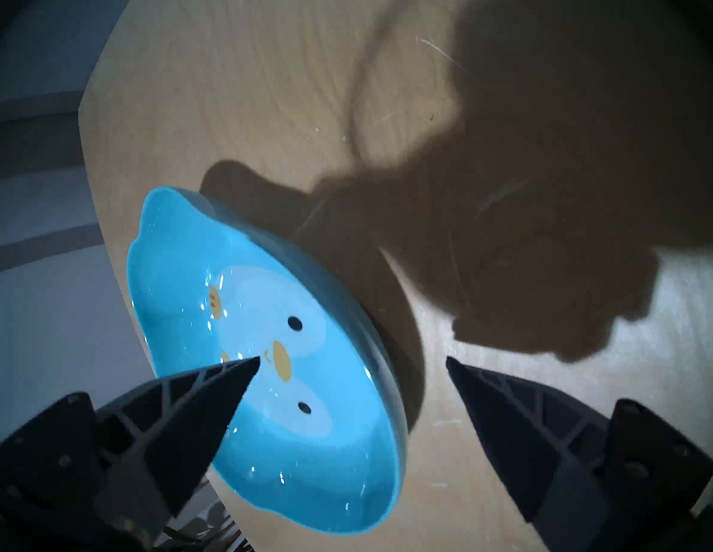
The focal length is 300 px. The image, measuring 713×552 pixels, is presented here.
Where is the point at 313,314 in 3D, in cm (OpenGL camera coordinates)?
(-2.6, -2.3, -17.6)

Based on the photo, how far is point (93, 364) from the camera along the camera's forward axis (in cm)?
97.7

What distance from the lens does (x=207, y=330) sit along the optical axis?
9.46 inches

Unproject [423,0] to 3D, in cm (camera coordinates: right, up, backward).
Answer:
(2.7, 11.2, -10.1)

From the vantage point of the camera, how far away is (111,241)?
33.6 cm

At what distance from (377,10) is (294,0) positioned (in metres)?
0.052

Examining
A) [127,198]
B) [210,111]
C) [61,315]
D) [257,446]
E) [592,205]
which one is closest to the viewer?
[592,205]

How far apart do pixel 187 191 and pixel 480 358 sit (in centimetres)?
16.6

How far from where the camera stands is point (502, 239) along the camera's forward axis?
11.4 centimetres

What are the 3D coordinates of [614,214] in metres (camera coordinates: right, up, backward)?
(0.091, 0.022, -0.091)

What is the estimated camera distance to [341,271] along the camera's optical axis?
6.28 inches

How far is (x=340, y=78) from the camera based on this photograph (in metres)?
0.129

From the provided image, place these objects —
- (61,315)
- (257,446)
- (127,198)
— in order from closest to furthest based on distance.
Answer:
(257,446) → (127,198) → (61,315)

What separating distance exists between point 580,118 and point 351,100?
0.308 feet

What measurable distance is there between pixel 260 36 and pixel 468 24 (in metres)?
0.113

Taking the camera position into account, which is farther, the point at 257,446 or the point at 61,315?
the point at 61,315

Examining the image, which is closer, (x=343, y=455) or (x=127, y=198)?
(x=343, y=455)

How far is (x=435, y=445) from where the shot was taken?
159 mm

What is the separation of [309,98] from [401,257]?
0.092 meters

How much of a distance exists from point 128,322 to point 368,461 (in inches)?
53.85

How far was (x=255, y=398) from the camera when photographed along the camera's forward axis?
0.240 meters

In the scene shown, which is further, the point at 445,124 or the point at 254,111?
the point at 254,111

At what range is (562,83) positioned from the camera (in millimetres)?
88
